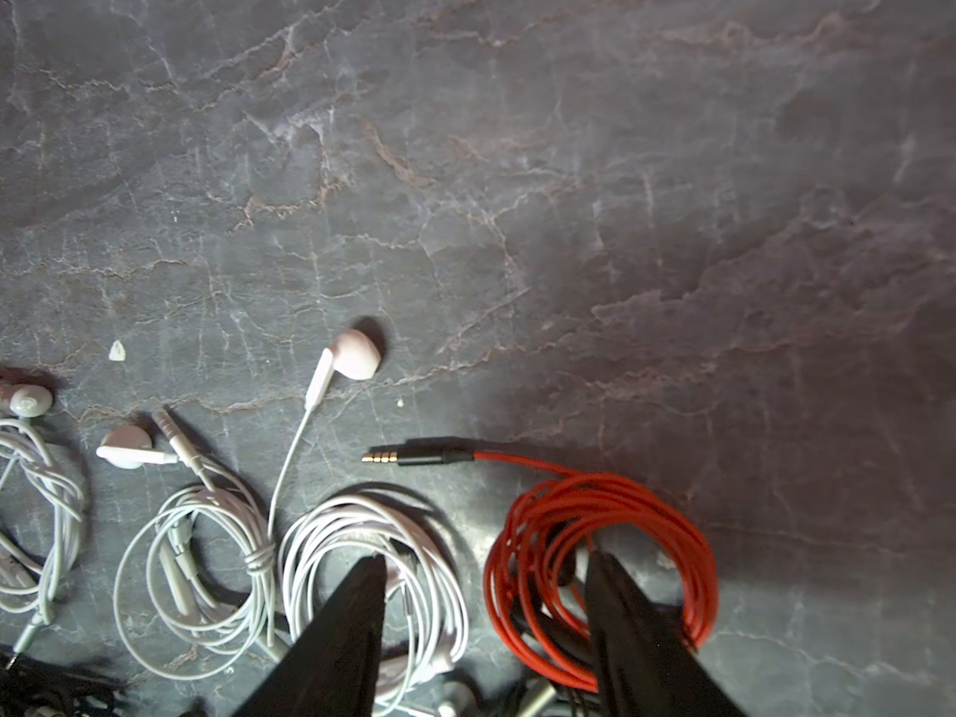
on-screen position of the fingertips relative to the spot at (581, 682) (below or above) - above
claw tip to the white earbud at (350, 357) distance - 0.074 m
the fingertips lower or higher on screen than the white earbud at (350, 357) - lower
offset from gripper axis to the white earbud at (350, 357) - left: 0.043 m, up: 0.027 m
